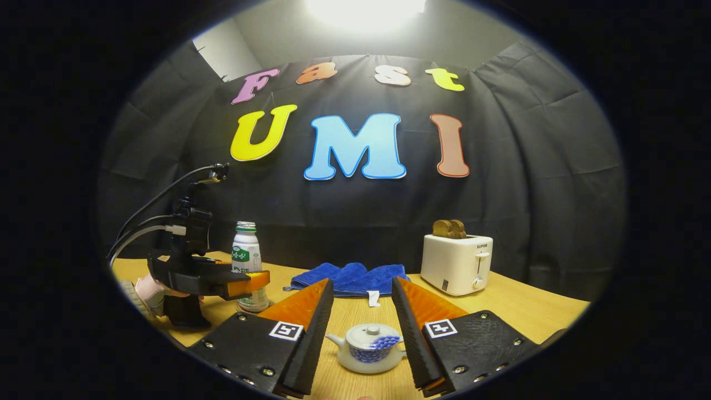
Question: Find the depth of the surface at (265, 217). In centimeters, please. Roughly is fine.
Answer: 59

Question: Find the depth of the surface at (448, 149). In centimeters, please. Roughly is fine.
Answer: 63

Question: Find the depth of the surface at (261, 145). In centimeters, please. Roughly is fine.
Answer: 62

